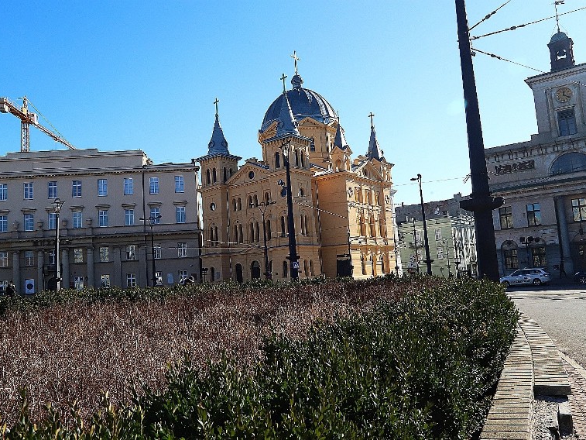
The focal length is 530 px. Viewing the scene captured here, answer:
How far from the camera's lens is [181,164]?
190 ft

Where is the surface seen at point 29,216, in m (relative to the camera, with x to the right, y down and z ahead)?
(-27.95, -0.37, 55.22)

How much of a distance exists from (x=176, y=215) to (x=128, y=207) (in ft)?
17.0

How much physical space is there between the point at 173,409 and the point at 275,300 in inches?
456

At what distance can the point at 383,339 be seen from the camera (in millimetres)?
4710

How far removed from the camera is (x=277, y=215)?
5104cm

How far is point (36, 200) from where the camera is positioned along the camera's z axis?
55.5 metres

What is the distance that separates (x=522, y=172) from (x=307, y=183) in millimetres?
20417

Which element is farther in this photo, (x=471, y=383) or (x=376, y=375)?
(x=471, y=383)

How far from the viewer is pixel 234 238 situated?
54788 mm

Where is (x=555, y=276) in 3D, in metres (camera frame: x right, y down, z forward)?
(22.68, 4.92, 45.94)

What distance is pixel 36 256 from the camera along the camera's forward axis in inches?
2116

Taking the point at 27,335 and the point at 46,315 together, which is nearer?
the point at 27,335

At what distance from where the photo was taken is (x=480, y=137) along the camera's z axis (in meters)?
11.6

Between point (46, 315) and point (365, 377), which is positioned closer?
point (365, 377)

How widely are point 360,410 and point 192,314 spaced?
9.71m

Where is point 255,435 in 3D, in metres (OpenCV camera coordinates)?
(-0.18, 1.03, 2.50)

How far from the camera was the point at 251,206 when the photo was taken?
53358 mm

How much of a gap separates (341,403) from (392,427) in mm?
319

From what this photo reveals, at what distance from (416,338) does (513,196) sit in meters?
49.3

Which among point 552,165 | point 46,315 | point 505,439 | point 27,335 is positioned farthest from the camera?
point 552,165

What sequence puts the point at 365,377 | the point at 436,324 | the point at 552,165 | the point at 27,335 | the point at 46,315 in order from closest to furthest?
the point at 365,377, the point at 436,324, the point at 27,335, the point at 46,315, the point at 552,165

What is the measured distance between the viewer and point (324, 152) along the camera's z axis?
60.6 metres
